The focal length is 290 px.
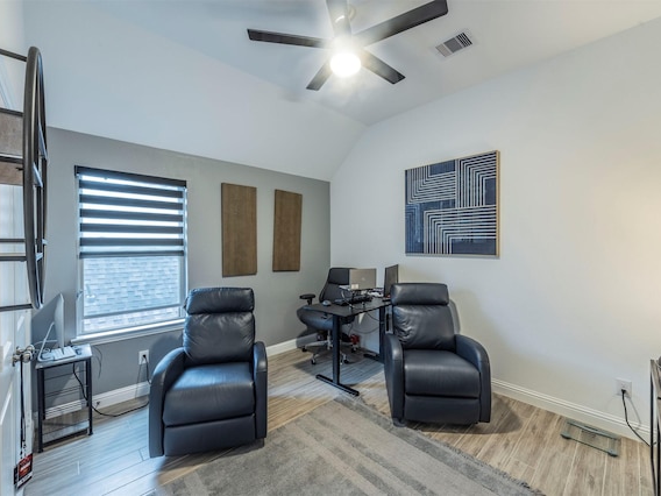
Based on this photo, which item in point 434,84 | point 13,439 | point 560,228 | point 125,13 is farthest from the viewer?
point 434,84

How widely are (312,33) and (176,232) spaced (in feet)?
7.59

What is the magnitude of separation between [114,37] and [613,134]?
3.87m

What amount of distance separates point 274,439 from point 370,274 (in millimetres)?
1851

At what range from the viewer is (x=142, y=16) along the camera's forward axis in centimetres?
203

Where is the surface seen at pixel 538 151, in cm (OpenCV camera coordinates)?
(188, -87, 257)

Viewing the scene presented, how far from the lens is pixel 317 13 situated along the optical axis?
1993 millimetres

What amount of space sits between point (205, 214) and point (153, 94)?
4.00ft

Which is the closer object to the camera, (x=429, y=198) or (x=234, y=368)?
(x=234, y=368)

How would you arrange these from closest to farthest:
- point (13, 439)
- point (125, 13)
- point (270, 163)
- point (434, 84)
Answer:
1. point (13, 439)
2. point (125, 13)
3. point (434, 84)
4. point (270, 163)

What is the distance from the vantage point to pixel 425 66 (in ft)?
8.58

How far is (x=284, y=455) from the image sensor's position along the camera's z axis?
201cm

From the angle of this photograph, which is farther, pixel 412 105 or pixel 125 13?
pixel 412 105

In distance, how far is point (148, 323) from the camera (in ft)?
9.57

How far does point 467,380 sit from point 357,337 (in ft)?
6.37

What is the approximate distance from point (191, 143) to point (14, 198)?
5.72 ft

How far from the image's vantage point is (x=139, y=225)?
2862 millimetres

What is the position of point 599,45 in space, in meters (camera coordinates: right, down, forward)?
(2.15, -1.61, 2.25)

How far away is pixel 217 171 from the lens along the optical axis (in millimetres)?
3329

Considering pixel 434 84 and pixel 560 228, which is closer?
pixel 560 228

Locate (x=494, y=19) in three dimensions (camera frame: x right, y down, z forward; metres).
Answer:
(1.18, -1.65, 2.05)

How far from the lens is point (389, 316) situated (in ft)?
11.7

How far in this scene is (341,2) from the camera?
1688mm
